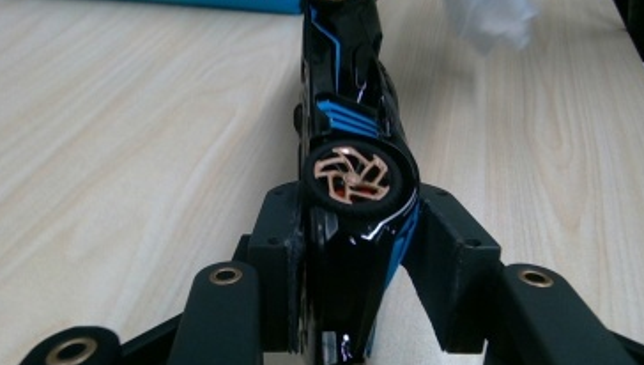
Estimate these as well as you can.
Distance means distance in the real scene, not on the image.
The vector from point <124, 114> to point <475, 23> has a length of 17.3 cm.
Seen from the camera, point <436, 135> lies at a depth of 19.2 cm.
Point <25, 259> appears at a camera distance of 13.1 cm.
